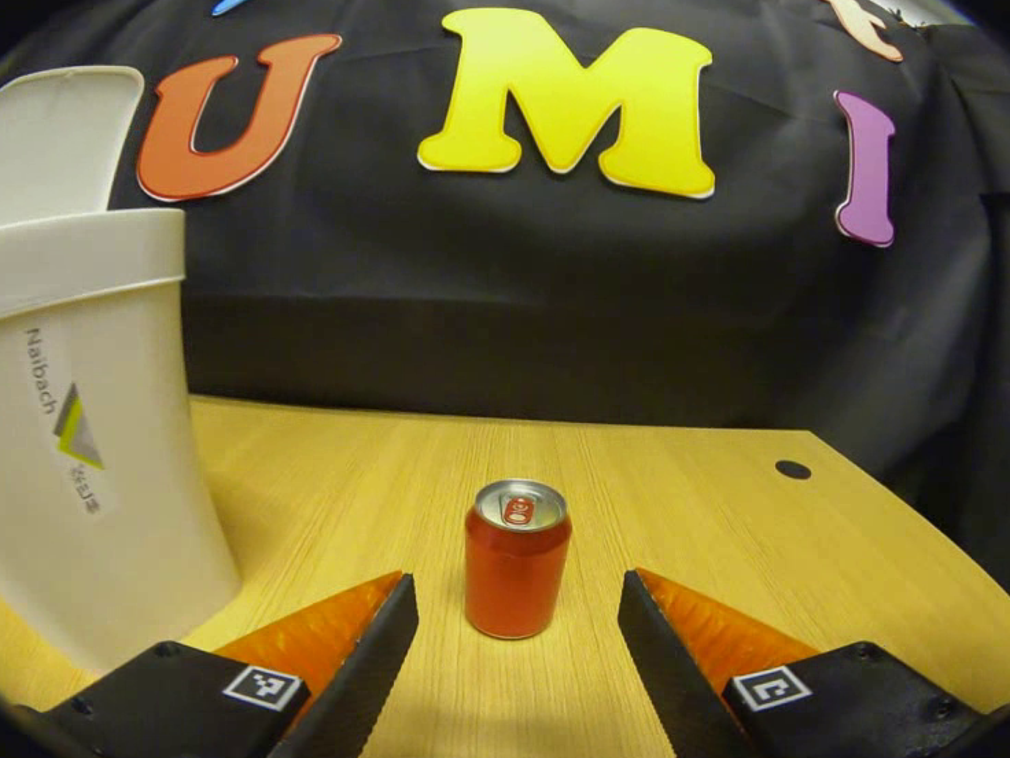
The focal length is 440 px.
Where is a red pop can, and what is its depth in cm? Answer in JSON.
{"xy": [516, 519], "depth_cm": 20.9}
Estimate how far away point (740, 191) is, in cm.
42.7
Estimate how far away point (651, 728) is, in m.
0.17
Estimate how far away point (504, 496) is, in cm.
22.7
